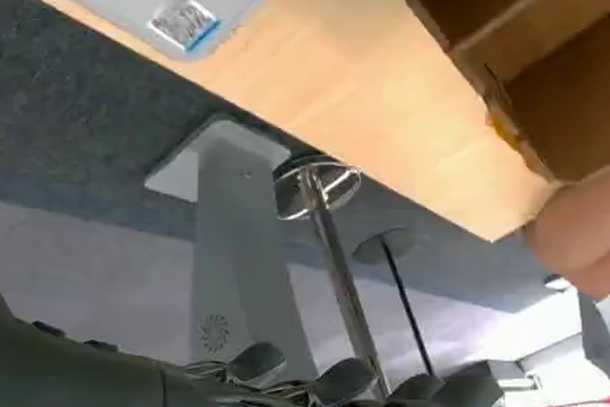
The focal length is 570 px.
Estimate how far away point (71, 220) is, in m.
1.68
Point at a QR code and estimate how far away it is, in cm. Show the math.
Pixel: (186, 23)
Opposite edges: (167, 5), (202, 41)
Size in the image = √((202 − 167)² + (41 − 5)²) = 50 px
Actual size ≈ 2.1 cm
Distance from the camera = focal length × actual size / size in the image = 570 × 2.1 / 50 = 23.9 cm
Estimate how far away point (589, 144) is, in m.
0.23
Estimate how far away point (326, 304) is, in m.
2.92
